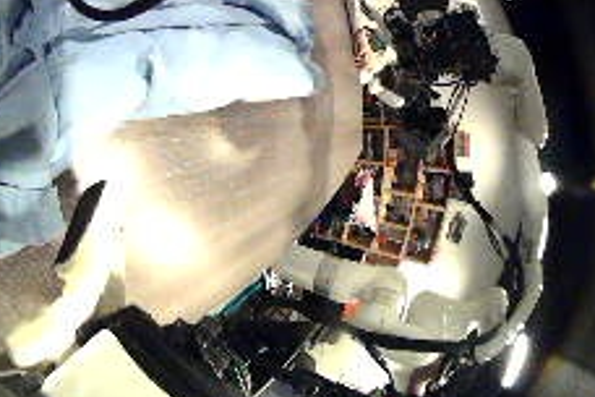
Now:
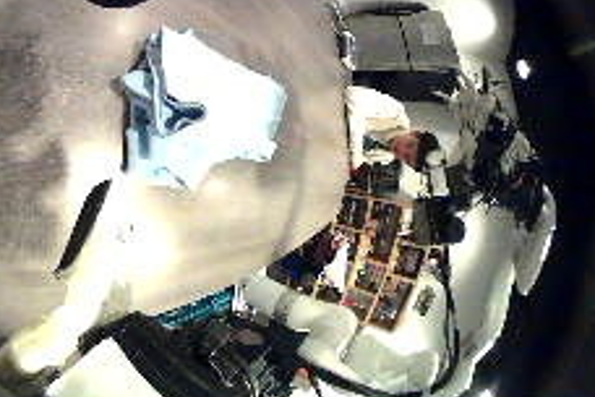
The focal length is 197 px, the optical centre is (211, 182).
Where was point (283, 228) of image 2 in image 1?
[309, 186]
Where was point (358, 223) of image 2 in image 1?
[378, 154]
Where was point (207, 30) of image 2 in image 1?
out of view
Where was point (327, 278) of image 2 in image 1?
[357, 219]
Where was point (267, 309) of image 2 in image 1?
[305, 282]
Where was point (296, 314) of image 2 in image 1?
[342, 282]
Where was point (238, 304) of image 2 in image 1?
[272, 281]
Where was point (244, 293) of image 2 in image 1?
[276, 269]
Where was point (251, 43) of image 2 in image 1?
out of view
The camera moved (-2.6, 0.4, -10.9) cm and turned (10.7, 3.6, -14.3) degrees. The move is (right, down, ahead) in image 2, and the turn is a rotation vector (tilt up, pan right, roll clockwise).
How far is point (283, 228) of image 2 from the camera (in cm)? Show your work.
Match in image 1: (309, 186)
Lens distortion: small
Without the rotation = (309, 186) rotated by (-10.7, -3.6, 14.3) degrees = (288, 245)
Shift in y = 245 − 228 = 17 px
Pixels from centre = 245 − 182 = 63 px
Depth = (focal length × move down − pixels from centre × move ahead) ÷ shift = (197 × 0.4 − 63 × (-10.9)) ÷ 17 = (78.8 − (-686.7)) ÷ 17 = 765.5 ÷ 17 = 45.0 cm
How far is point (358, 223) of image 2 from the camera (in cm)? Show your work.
Match in image 1: (378, 154)
Lens distortion: too large to triangulate
Estimated depth ≈ 201.6 cm
